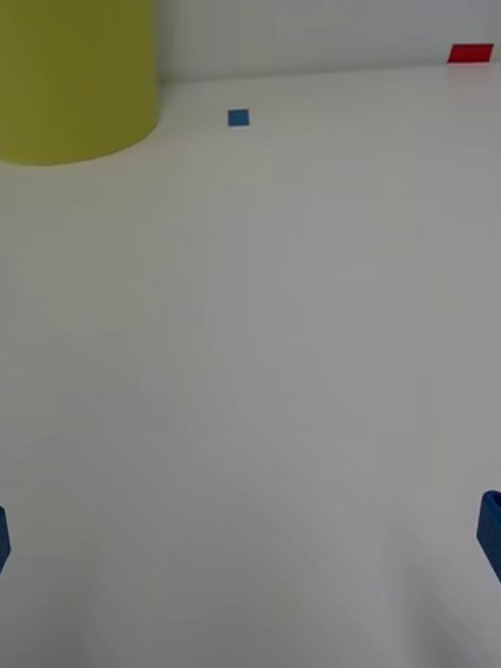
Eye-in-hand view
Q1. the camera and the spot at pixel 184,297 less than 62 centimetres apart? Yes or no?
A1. Yes

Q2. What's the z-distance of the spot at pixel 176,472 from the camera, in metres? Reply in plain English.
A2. The spot at pixel 176,472 appears at a camera distance of 0.255 metres.

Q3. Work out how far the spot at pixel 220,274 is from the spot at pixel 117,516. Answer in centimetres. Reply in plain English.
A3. The actual distance between the spot at pixel 220,274 and the spot at pixel 117,516 is close to 16.3 centimetres.

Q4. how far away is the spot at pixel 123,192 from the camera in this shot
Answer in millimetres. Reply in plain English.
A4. From the lens, the spot at pixel 123,192 is about 442 millimetres away.

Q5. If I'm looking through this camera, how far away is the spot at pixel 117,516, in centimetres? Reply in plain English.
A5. The depth of the spot at pixel 117,516 is 24.0 centimetres.

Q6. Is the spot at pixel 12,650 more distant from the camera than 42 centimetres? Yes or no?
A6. No

